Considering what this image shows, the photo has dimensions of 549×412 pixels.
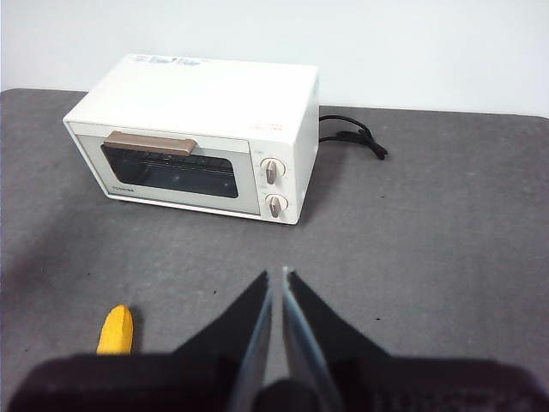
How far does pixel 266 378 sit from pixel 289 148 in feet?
1.016

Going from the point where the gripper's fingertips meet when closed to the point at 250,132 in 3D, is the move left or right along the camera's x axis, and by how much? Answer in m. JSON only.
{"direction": "left", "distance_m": 0.043}

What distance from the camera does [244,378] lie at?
79mm

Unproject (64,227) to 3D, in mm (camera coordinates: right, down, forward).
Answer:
(-394, 40, 707)

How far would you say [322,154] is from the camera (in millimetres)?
813

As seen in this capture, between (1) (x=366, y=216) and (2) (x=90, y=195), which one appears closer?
(1) (x=366, y=216)

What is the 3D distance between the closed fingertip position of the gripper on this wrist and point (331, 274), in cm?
49.7

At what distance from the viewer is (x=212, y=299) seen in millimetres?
595

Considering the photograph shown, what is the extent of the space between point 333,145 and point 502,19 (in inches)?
15.28

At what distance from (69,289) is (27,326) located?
0.245 ft

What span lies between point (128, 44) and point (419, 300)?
0.824 meters

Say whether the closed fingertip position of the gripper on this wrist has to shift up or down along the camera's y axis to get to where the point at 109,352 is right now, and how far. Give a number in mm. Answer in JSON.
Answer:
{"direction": "down", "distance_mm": 167}

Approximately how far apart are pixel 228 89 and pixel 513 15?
1.802 feet

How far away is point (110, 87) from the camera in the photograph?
63.6 centimetres

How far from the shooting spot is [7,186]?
788mm

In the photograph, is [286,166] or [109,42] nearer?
[286,166]

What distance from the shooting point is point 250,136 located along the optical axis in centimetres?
53.5

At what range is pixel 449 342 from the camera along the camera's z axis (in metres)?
0.536

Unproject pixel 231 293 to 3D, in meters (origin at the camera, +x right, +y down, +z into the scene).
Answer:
(-0.078, 0.139, 0.600)

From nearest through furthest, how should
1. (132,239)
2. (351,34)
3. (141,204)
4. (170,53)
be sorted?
(132,239), (141,204), (351,34), (170,53)

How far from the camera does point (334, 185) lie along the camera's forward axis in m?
0.750

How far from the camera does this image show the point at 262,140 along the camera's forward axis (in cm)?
53.1

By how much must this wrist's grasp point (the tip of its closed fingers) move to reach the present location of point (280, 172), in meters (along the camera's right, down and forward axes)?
(-0.002, -0.074, 0.435)

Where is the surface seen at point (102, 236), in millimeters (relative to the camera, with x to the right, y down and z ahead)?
(-317, 56, 689)

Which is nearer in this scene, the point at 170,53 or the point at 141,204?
the point at 141,204

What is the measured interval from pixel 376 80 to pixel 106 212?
628 mm

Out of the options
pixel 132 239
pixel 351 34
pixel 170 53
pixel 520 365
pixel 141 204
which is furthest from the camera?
pixel 170 53
